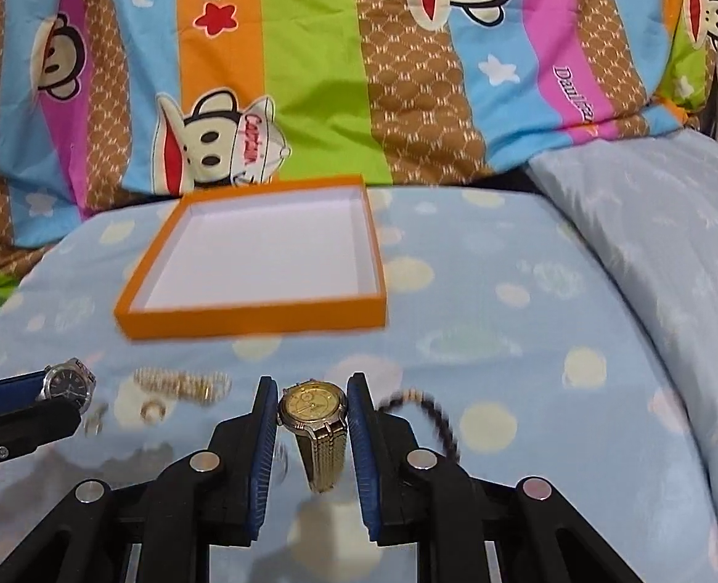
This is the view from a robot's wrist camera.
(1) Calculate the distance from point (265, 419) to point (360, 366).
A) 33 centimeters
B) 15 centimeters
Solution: B) 15 centimeters
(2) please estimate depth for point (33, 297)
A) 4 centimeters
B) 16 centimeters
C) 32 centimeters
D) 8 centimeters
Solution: C) 32 centimeters
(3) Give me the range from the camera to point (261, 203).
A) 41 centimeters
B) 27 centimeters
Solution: A) 41 centimeters
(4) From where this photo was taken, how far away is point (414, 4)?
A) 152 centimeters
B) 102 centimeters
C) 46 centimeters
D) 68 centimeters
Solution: C) 46 centimeters
